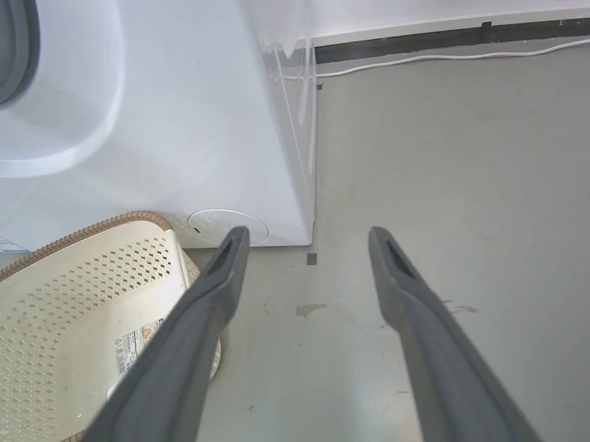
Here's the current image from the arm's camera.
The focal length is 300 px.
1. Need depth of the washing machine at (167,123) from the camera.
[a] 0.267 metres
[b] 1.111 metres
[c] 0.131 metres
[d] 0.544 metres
[a]
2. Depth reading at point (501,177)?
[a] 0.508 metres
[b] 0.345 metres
[a]
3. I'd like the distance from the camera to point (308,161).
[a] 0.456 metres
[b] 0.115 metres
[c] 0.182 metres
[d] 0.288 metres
[a]
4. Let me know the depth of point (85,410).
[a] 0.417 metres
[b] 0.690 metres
[a]
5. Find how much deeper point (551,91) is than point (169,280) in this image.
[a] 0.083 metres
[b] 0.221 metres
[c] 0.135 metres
[a]
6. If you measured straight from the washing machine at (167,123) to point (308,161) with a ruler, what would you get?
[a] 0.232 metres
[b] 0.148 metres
[a]
